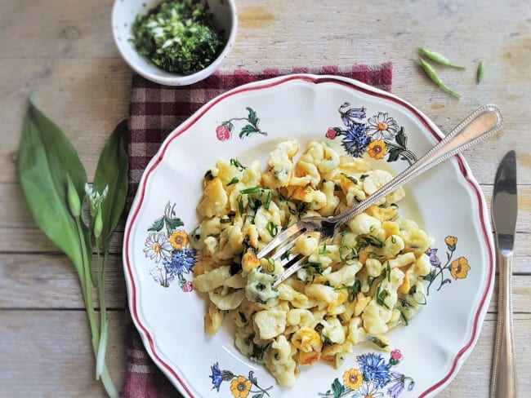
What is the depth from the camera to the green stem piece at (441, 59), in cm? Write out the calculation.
Edge pixels: (417, 50), (464, 69)
Real size parallel to the image plane ≈ 3.9 cm
Size in pixels = sqrt((464 - 417)^2 + (69 - 50)^2) = 51 px
Focal length ≈ 540 px
Distance = focal length * real size / size in pixels = 540 * 3.9 / 51 = 41.3 cm
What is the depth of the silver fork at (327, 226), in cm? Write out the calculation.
Edge pixels: (276, 259), (495, 105)
Real size parallel to the image plane ≈ 18.3 cm
Size in pixels = sqrt((495 - 276)^2 + (259 - 105)^2) = 268 px
Distance = focal length * real size / size in pixels = 540 * 18.3 / 268 = 36.9 cm
